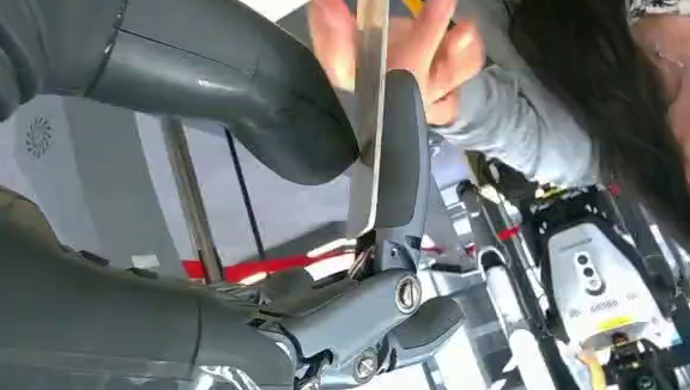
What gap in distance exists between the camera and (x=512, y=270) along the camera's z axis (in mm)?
1779

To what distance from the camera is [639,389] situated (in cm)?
164.6

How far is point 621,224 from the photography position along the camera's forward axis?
1634mm

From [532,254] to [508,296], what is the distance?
6.85 inches

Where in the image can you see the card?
(370, 75)

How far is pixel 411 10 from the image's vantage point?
2.037 m

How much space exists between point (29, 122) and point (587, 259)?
5.109 ft

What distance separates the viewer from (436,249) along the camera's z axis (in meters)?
3.263

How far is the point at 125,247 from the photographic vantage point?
1.068 metres

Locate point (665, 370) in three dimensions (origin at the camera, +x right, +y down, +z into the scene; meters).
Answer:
(0.994, 0.545, 1.585)

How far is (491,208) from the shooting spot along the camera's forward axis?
6.324 feet

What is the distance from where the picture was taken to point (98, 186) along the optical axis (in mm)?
1089

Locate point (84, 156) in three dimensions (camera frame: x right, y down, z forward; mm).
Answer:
(-547, -82, 1093)
